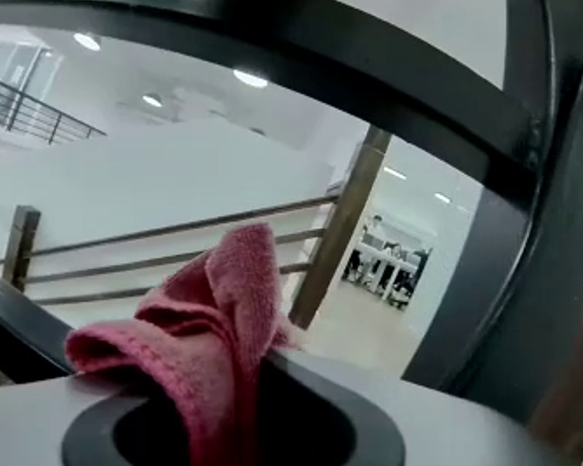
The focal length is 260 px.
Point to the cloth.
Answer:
[199,346]

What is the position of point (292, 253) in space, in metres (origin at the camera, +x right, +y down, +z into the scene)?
(0.006, 0.116, 1.452)

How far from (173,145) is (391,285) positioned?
4.034m

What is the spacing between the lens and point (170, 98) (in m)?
5.584

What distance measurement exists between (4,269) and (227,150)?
1.780m

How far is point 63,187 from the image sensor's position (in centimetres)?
129.5

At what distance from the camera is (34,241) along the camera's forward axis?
128.3 cm

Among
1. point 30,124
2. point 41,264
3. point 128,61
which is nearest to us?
point 41,264

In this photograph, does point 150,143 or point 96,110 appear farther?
point 96,110

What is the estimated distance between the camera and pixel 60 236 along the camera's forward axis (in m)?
1.302

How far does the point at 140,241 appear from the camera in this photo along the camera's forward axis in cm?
134.0

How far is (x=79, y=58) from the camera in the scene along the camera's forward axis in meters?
3.805

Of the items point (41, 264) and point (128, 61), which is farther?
point (128, 61)

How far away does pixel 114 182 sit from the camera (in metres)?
1.332

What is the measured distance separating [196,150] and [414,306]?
245.1cm

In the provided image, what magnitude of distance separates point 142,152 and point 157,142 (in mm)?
116

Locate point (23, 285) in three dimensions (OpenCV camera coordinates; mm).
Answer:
(-1853, 401, 1252)

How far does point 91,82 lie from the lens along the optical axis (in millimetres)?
4617
